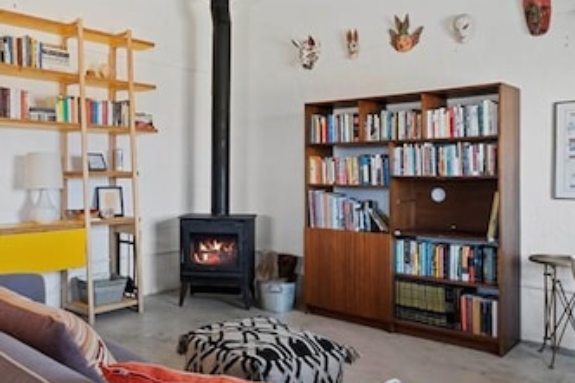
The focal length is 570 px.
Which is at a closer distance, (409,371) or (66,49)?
(409,371)

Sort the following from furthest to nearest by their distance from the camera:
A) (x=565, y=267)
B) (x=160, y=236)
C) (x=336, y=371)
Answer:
(x=160, y=236)
(x=565, y=267)
(x=336, y=371)

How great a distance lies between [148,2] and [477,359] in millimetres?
3816

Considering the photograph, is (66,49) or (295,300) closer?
(66,49)

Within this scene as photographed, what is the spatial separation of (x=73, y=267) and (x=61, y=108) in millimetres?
1172

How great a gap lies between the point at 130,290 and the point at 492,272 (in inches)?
106

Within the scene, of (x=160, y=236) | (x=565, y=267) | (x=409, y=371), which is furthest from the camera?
(x=160, y=236)

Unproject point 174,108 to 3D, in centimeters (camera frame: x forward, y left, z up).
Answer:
(523, 107, 78)

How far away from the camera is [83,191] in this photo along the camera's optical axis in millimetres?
4043

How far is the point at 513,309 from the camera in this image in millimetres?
4214

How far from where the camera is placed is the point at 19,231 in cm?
364

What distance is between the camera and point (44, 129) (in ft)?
13.6

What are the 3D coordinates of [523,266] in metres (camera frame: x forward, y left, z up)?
(4.43, -1.65, -0.53)

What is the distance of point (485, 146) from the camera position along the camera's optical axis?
4.11 meters

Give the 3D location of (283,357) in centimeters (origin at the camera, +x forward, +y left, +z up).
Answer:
(239, 3, -69)

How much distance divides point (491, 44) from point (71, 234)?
11.1 feet

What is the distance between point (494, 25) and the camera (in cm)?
451

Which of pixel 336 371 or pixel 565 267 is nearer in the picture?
pixel 336 371

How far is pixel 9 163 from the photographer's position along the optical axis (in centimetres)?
392

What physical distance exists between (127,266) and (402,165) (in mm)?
2317

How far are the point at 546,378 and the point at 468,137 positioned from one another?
157cm

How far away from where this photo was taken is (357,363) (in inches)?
142

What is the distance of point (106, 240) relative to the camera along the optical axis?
4.61 m
